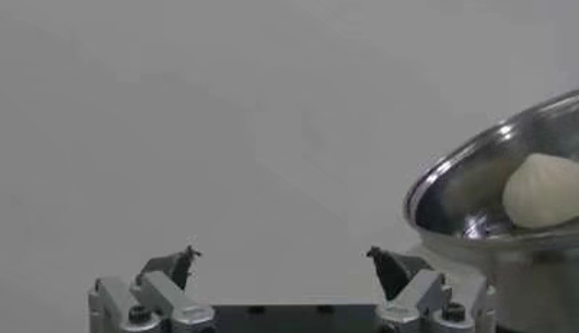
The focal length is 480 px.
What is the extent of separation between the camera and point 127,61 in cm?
56.5

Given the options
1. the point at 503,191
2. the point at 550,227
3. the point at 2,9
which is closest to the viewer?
the point at 550,227

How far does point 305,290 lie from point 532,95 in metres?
0.406

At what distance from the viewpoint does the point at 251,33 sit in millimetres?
587

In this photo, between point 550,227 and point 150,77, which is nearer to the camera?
point 550,227

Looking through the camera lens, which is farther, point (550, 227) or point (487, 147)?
point (487, 147)

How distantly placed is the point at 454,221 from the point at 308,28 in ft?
0.987

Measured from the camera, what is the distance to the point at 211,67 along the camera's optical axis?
1.914 feet

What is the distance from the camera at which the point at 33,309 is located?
581 mm

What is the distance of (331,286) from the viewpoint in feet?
2.121

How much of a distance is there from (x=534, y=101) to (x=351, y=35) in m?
0.274

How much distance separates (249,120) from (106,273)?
265 millimetres

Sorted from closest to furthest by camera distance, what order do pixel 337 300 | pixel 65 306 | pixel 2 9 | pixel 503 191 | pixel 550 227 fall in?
pixel 550 227
pixel 503 191
pixel 2 9
pixel 65 306
pixel 337 300

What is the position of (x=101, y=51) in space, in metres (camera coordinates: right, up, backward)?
(-0.229, 0.140, -0.559)

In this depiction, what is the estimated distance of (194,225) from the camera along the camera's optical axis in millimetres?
603

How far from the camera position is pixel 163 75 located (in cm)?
57.5

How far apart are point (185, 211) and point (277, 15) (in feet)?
0.897

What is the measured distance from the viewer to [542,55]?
660mm

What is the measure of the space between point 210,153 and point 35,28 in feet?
0.848

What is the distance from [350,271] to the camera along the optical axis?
0.648 m

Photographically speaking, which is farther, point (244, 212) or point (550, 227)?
point (244, 212)

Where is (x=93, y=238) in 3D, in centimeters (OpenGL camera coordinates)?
(-24.7, -9.1, -58.3)

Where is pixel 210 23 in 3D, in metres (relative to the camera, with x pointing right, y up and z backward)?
(-0.099, 0.177, -0.577)
